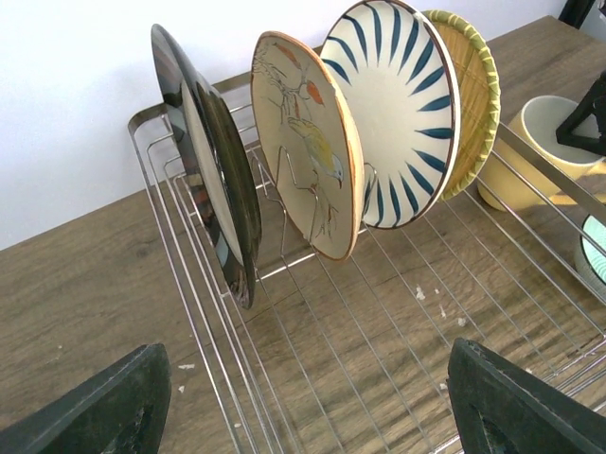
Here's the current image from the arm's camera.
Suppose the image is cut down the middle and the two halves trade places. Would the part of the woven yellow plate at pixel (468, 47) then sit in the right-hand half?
No

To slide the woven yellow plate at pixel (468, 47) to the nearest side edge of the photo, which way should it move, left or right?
Right

